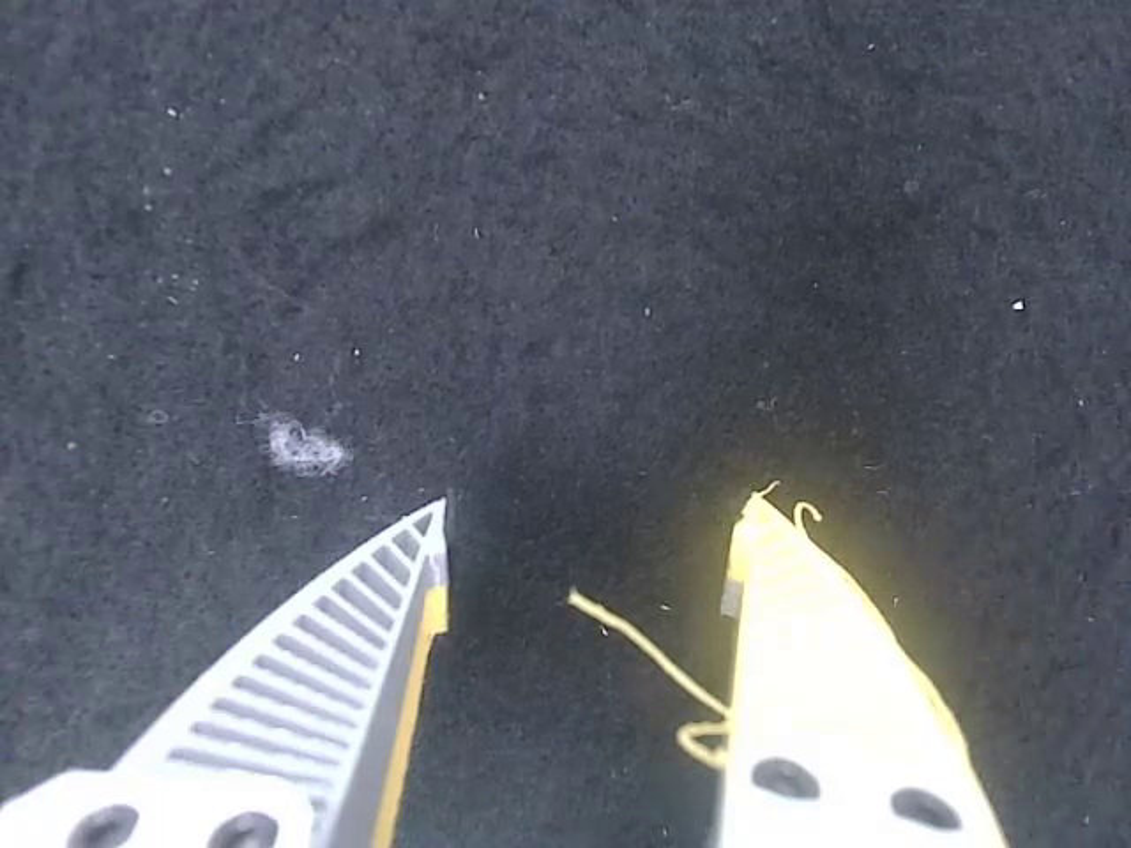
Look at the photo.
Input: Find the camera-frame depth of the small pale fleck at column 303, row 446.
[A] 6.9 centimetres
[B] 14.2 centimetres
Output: B
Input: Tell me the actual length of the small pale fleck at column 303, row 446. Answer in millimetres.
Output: 16 millimetres
